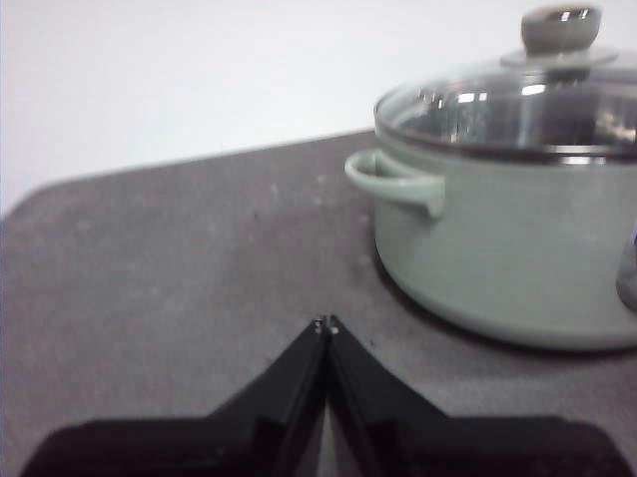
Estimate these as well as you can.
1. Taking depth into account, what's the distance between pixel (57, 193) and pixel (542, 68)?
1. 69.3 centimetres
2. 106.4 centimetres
1. 69.3 centimetres
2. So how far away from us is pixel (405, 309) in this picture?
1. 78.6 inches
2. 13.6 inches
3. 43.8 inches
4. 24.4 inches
2. 13.6 inches
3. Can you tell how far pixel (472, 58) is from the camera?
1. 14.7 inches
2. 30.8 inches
2. 30.8 inches
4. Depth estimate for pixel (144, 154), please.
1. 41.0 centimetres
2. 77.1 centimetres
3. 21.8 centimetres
2. 77.1 centimetres
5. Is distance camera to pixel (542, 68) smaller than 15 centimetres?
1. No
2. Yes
1. No
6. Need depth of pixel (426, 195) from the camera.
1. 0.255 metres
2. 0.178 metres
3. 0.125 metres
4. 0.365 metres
1. 0.255 metres
